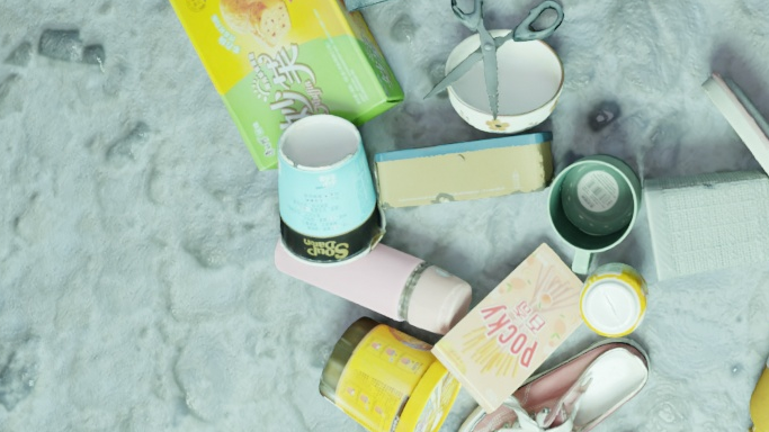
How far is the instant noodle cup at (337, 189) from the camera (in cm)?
100.1
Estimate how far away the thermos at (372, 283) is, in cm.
105.2
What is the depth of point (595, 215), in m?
0.939
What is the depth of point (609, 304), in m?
0.950
